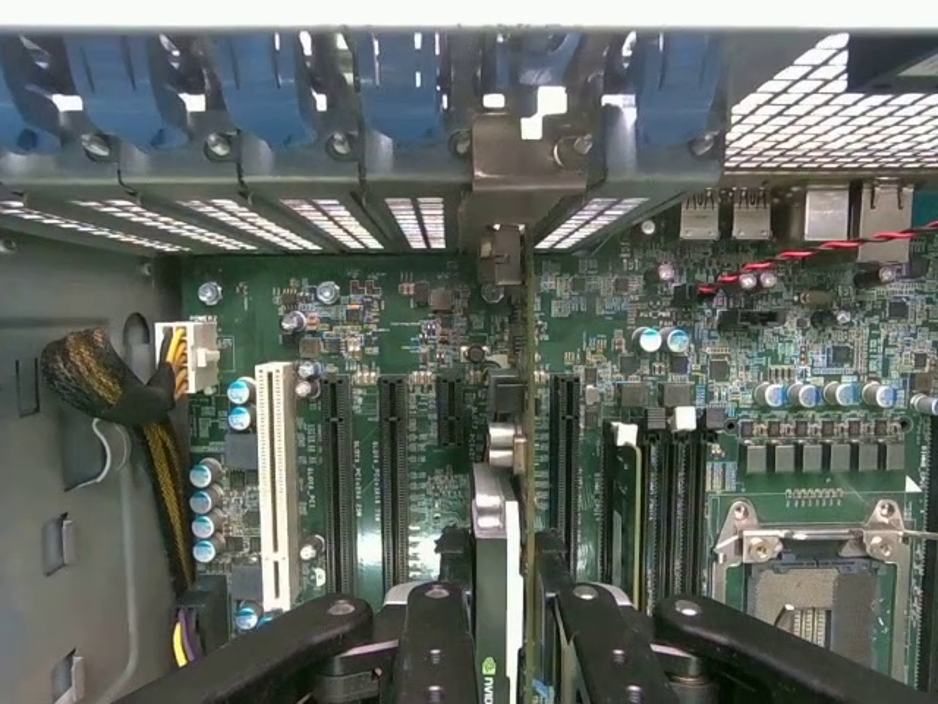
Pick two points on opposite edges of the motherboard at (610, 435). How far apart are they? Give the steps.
Real size ~ 27.6 cm
Opposite edges: (190, 404), (928, 460)
Apparent size = sqrt((928 - 190)**2 + (460 - 404)**2) = 740 px
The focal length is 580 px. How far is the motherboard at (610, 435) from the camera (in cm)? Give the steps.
Distance = focal length * real size / apparent size = 580 * 27.6 / 740 = 21.6 cm
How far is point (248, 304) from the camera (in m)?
0.206
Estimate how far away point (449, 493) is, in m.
0.212
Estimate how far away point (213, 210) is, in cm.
12.1
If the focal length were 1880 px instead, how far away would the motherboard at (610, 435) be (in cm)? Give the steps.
Distance = focal length * real size / apparent size = 1880 * 27.6 / 740 = 70.1 cm
